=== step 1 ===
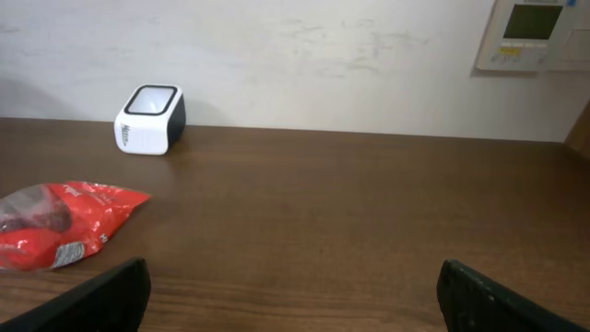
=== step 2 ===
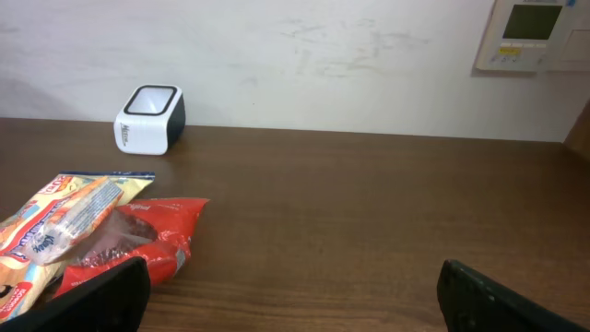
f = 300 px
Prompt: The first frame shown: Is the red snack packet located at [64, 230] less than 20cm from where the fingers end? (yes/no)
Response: no

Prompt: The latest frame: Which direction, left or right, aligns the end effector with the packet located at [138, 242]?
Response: left

